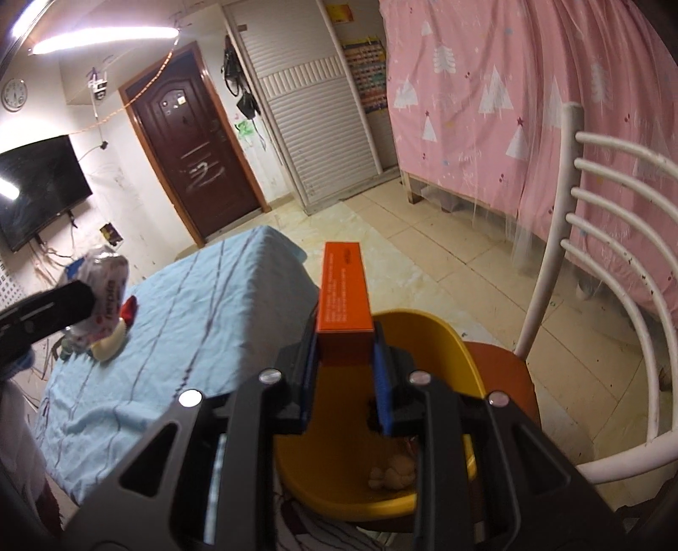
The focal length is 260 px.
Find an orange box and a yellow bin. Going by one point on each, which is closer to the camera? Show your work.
Orange box: pixel (344, 328), depth ≈ 10.4 cm
Yellow bin: pixel (323, 466), depth ≈ 27.0 cm
Depths: 10.4 < 27.0
Closer to the camera: orange box
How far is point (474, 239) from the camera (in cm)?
131.4
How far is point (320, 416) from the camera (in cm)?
32.8
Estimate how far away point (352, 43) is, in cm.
156.8
